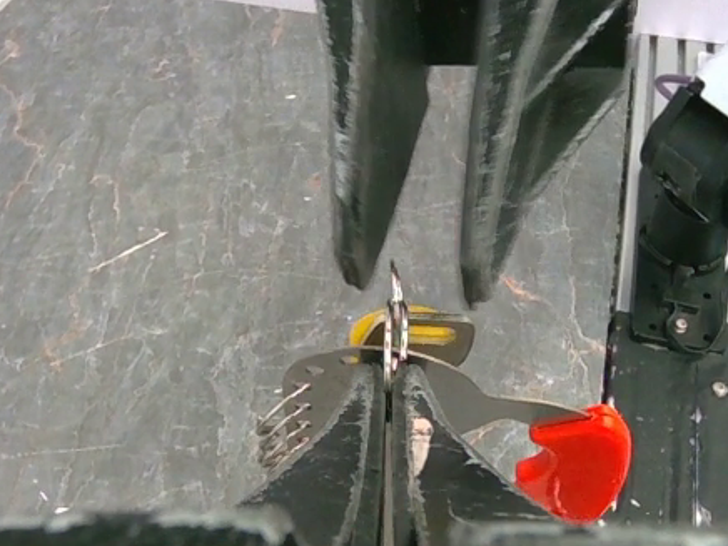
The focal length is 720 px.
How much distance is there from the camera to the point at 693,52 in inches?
29.64

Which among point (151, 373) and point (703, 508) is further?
point (151, 373)

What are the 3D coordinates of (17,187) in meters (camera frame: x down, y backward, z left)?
(-0.075, -0.656, 0.307)

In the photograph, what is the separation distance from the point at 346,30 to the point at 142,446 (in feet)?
1.362

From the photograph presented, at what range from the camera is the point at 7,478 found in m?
0.482

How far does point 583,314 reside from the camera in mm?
548

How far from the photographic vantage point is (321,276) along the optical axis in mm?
580

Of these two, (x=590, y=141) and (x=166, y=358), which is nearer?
(x=166, y=358)

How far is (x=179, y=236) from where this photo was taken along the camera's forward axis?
61.2cm

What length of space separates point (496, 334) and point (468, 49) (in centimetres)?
37.0

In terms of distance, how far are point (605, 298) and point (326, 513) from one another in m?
0.516

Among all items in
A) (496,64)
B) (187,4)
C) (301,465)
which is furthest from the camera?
(187,4)

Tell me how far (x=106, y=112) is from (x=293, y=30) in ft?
0.722

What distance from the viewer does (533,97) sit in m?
0.142

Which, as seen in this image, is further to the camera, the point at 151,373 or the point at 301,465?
the point at 151,373

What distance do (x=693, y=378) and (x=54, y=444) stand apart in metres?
0.449

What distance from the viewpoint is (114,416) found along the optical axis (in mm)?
508

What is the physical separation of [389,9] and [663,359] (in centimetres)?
43.7

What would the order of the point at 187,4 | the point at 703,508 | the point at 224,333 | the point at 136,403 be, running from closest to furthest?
the point at 703,508 → the point at 136,403 → the point at 224,333 → the point at 187,4

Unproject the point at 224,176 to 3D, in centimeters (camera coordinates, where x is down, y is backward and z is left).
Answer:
(-8.6, -65.5, 12.4)

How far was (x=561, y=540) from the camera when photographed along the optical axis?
33 millimetres

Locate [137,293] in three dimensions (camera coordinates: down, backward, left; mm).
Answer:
(16, -576, 177)

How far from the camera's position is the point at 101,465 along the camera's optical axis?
485 millimetres
